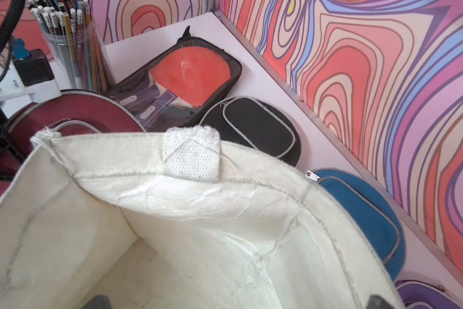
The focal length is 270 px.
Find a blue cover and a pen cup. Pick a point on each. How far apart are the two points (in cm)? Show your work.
Blue cover: at (379, 232), depth ≈ 42.1 cm
Pen cup: at (78, 50), depth ≈ 44.9 cm
Difference in the image plane ≈ 56.2 cm
Depth difference = 44.9 − 42.1 = 2.8 cm
Straight-line distance = √(difference in the image plane² + depth difference²) = √(56.2² + 2.8²) = 56.3 cm
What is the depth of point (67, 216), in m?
0.197
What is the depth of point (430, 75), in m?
0.407
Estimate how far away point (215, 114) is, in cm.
52.4
